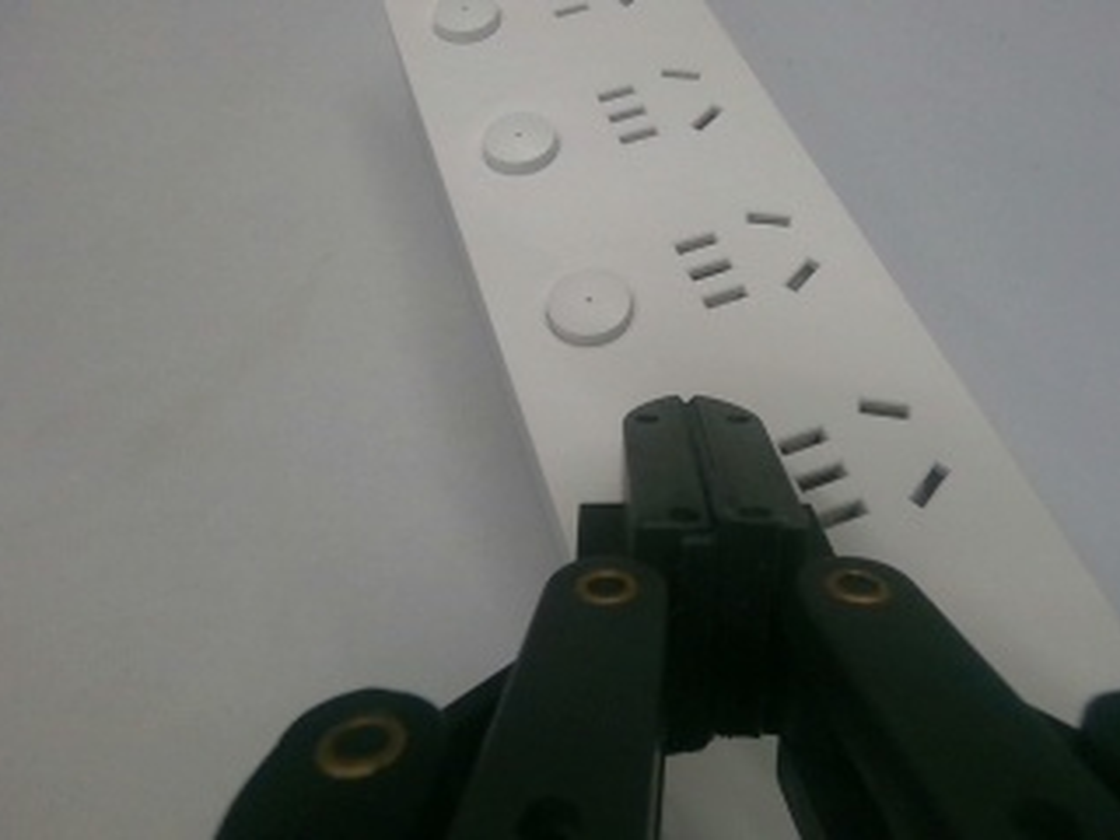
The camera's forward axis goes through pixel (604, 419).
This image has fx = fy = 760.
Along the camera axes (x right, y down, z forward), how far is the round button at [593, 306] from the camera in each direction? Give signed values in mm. (-2, -19, 127)
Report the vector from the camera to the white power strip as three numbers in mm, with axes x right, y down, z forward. (14, -24, 130)
